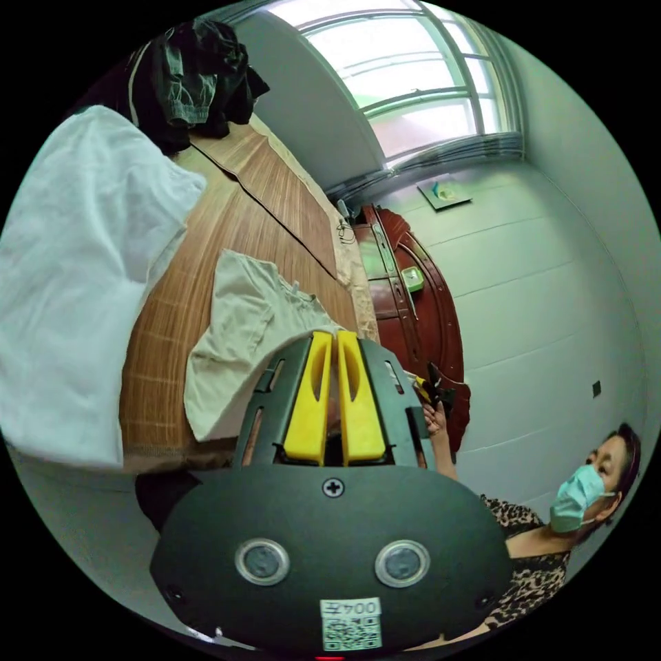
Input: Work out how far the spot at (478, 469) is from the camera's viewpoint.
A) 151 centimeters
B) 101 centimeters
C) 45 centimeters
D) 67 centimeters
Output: B
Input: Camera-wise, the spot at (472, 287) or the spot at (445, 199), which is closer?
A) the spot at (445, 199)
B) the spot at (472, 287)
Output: B
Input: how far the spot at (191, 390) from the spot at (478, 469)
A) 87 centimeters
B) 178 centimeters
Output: B
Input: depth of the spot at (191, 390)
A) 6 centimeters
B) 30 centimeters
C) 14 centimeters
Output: B
